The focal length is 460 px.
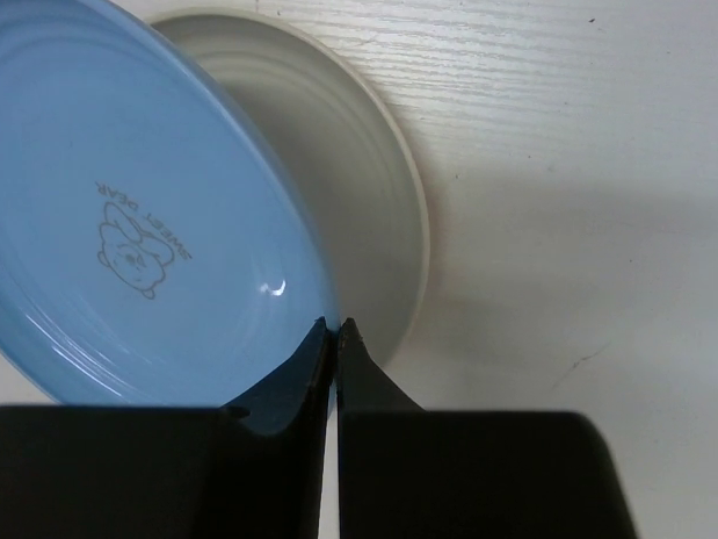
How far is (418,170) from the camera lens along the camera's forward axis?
20.9 centimetres

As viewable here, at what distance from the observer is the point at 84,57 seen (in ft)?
0.47

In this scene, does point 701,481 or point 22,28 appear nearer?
point 22,28

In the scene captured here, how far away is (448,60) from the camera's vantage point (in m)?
0.19

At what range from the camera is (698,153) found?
0.18m

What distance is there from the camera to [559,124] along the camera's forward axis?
0.19m

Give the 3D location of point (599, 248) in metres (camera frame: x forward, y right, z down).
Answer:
(0.200, 0.106, -0.009)

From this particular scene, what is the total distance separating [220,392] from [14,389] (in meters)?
0.22

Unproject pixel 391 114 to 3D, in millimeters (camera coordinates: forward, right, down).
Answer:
(206, 15, -70)

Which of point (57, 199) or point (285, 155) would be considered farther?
point (285, 155)

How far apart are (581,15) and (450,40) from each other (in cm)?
5.1

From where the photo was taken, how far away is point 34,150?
16.4cm

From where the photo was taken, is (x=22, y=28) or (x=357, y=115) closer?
(x=22, y=28)

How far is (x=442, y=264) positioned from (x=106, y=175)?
0.15 m

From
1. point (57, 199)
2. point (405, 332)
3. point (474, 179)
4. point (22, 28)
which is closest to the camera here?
point (22, 28)

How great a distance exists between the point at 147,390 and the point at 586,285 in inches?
7.99

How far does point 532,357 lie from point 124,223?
19.0 cm

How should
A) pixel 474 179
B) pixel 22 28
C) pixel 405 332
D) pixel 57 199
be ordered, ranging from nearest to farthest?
pixel 22 28 < pixel 57 199 < pixel 474 179 < pixel 405 332

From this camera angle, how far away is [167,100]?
0.14 metres

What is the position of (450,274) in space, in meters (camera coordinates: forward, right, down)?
(0.219, 0.044, 0.003)

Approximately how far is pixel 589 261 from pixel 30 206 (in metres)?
0.23

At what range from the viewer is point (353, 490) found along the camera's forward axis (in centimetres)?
3.0

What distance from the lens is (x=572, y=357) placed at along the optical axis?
0.22 metres
